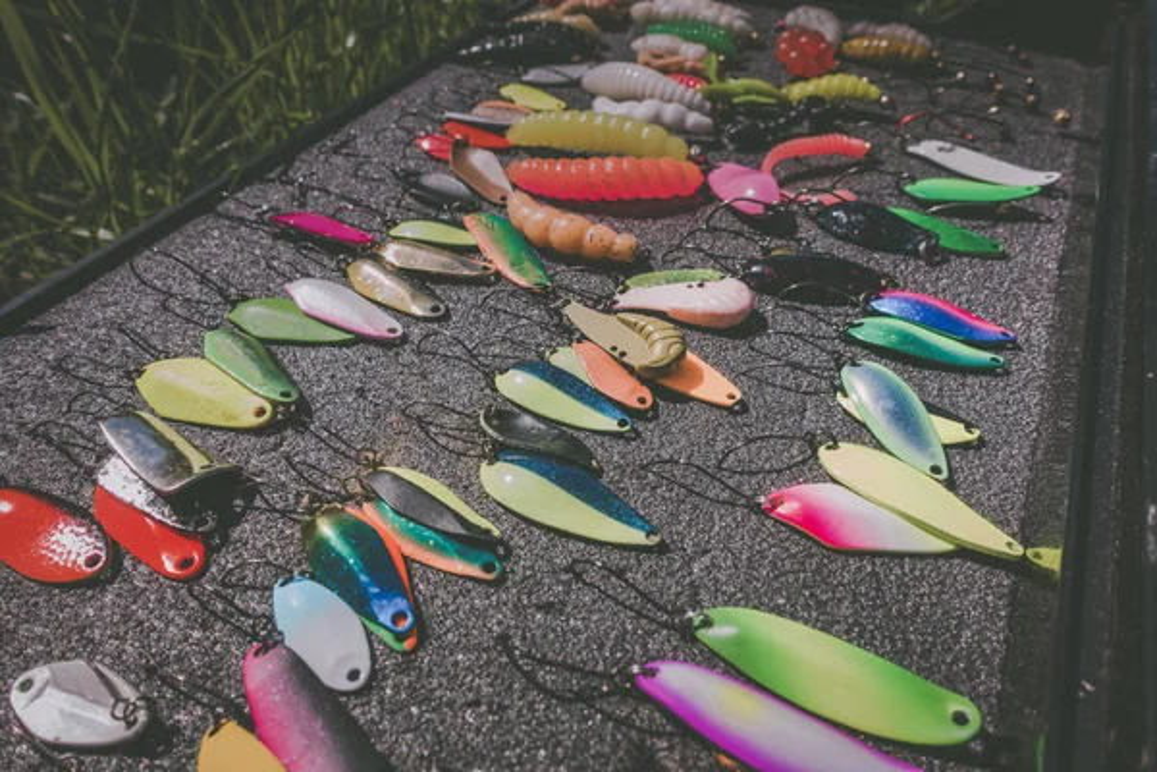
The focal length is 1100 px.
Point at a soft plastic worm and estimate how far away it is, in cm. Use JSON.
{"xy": [606, 178], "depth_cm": 22.1}
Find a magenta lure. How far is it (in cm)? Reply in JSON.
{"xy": [849, 522], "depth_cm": 16.0}
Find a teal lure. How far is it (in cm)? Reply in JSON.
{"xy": [920, 344], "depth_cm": 18.9}
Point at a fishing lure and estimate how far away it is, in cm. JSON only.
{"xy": [816, 670], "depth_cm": 14.2}
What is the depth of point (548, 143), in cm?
24.7
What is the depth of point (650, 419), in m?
0.179
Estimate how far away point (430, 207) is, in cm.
23.1
